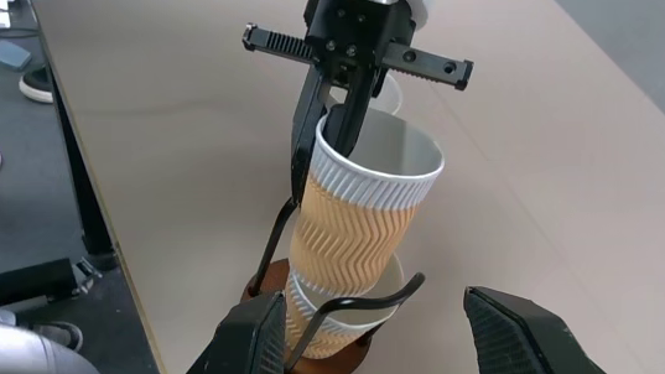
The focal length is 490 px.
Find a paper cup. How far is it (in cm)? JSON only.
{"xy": [360, 202], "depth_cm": 23.3}
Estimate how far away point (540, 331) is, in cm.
7.7
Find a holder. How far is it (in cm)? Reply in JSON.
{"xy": [306, 373], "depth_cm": 33.7}
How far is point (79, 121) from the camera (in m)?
0.408
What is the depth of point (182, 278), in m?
0.363
